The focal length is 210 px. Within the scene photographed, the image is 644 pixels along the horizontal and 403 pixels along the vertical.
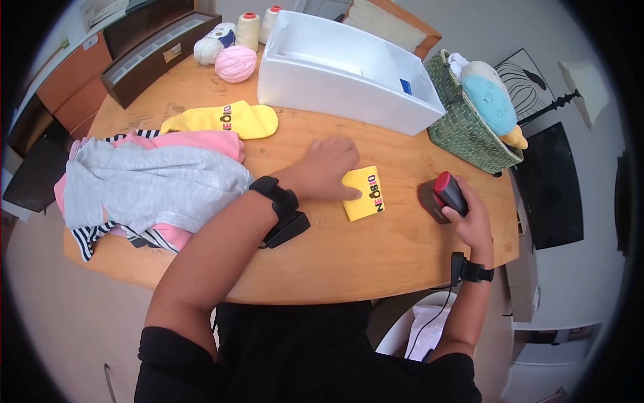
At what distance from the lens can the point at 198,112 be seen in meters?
0.293

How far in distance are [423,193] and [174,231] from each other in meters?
0.469

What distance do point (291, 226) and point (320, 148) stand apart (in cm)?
14.0

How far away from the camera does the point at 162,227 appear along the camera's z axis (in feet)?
0.673

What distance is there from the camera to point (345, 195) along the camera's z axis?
32.5 cm

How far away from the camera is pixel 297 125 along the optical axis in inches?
14.44

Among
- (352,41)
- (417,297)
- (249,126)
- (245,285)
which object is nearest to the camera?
(245,285)

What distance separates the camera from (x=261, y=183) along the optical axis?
0.845ft

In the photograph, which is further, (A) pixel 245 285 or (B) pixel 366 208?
(B) pixel 366 208

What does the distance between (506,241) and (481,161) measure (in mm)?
367

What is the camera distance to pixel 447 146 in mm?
467

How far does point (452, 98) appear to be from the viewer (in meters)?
0.382

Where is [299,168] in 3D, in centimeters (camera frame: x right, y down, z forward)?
(-2.3, -4.5, 26.4)

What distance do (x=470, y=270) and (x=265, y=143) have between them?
1.491 ft

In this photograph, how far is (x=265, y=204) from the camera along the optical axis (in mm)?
243

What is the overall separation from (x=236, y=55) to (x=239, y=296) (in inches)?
16.03

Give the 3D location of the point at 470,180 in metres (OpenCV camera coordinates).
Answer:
(0.485, -0.071, 0.522)

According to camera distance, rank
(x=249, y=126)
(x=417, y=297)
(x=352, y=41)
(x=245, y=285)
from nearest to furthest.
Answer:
(x=245, y=285)
(x=249, y=126)
(x=352, y=41)
(x=417, y=297)

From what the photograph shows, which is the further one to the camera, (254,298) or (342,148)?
(342,148)

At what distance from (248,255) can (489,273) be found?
419 mm

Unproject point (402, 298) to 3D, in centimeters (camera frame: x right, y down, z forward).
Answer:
(39.5, 44.5, 83.1)

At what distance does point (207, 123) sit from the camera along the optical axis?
0.292 meters
